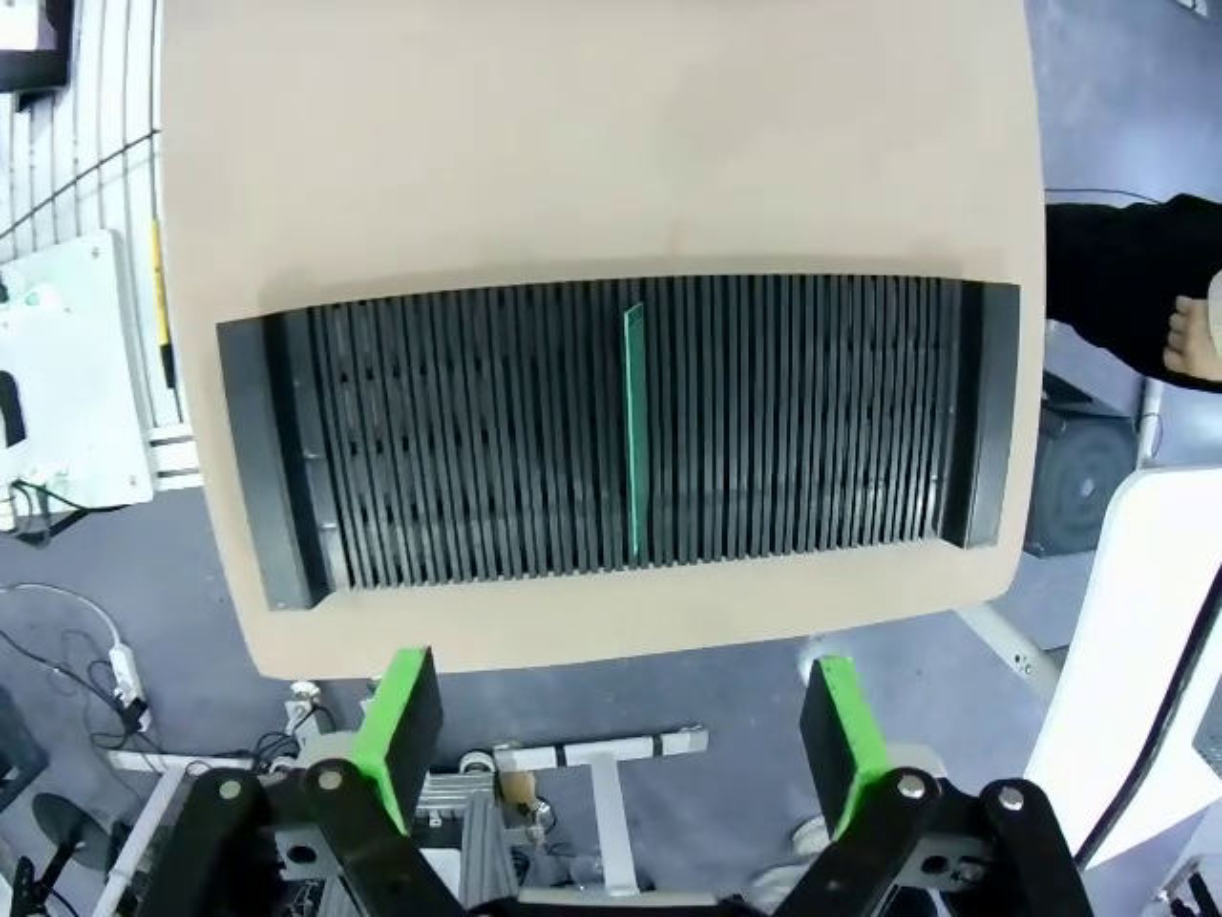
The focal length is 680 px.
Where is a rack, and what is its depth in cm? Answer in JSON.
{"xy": [384, 430], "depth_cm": 38.7}
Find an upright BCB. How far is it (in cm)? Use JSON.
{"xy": [634, 436], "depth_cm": 39.2}
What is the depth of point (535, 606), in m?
0.455
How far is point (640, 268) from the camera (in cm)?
39.7
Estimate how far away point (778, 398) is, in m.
0.407
